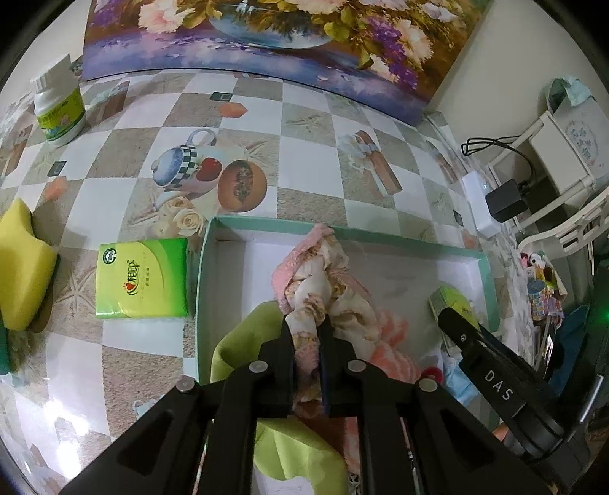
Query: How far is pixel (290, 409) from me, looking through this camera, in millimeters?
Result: 65
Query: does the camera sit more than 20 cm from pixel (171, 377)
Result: no
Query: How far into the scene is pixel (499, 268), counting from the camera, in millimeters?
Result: 291
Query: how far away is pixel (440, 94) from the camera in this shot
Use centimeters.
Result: 34.4
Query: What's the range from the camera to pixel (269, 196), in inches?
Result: 7.2
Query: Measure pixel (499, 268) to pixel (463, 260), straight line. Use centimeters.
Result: 15.9
